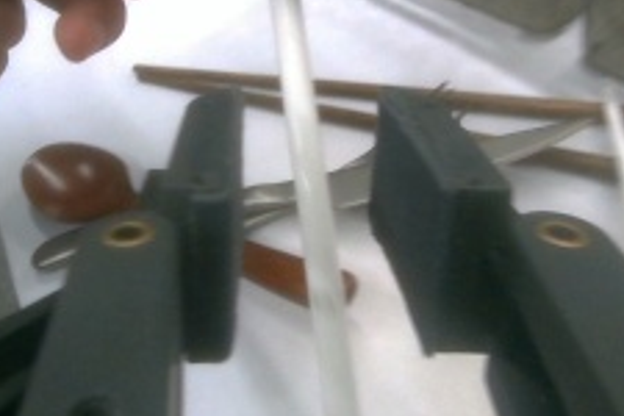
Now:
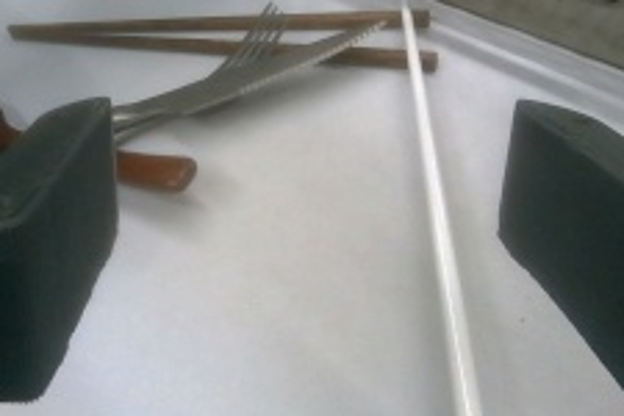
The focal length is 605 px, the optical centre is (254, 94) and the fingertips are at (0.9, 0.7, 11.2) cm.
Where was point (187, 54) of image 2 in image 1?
[335, 125]
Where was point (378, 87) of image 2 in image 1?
[577, 202]
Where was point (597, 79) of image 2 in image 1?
out of view
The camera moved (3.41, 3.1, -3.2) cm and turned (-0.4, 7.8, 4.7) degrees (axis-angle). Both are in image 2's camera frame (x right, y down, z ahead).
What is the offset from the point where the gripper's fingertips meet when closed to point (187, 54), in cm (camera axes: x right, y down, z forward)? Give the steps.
In image 1: (335, 125)
Lens distortion: small
Without the rotation = (335, 125) rotated by (0.4, -7.8, -4.7) degrees = (254, 117)
Disparity in x = 254 − 187 = 67 px
Pixels from centre = 254 − 254 = 0 px
Depth = (focal length × move right − pixels from centre × move ahead) / disparity = (605 × 3.41 − 0 × (-3.2)) / 67 = (2063.05 − 0) / 67 = 2063.05 / 67 = 30.8 cm
Right of the camera = (x − centre x) × depth / focal length = (187 − 254) × 30.8 / 605 = -3.4 cm
Down from the camera = (y − centre y) × depth / focal length = (54 − 94) × 30.8 / 605 = -2.0 cm
Offset = (right, down, depth) − fingertips = (-3.4, -2.0, 30.8) − (0.9, 0.7, 11.2) = (-4.3, -2.7, 19.6) cm
Between the fingers? no
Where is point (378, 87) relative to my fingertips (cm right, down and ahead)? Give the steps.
In image 1: (577, 202)
Lens distortion: small
Without the rotation = (577, 202) rotated by (0.4, -7.8, -4.7) degrees = (484, 169)
Disparity in x = 484 − 378 = 106 px
Pixels from centre = 484 − 254 = 230 px
Depth = (focal length × move right − pixels from centre × move ahead) / disparity = (605 × 3.41 − 230 × (-3.2)) / 106 = (2063.05 − (-736)) / 106 = 2799.05 / 106 = 26.4 cm
Right of the camera = (x − centre x) × depth / focal length = (378 − 254) × 26.4 / 605 = 5.4 cm
Down from the camera = (y − centre y) × depth / focal length = (87 − 94) × 26.4 / 605 = -0.3 cm
Offset = (right, down, depth) − fingertips = (5.4, -0.3, 26.4) − (0.9, 0.7, 11.2) = (4.5, -1.0, 15.2) cm
Between the fingers? no
